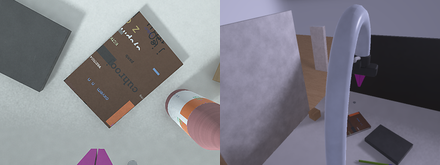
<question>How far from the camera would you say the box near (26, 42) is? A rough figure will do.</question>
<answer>32 centimetres</answer>
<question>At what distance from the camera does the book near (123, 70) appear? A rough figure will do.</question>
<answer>34 centimetres</answer>
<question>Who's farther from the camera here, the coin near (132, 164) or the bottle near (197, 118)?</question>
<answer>The coin</answer>
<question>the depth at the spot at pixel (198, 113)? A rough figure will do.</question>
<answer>25 centimetres</answer>
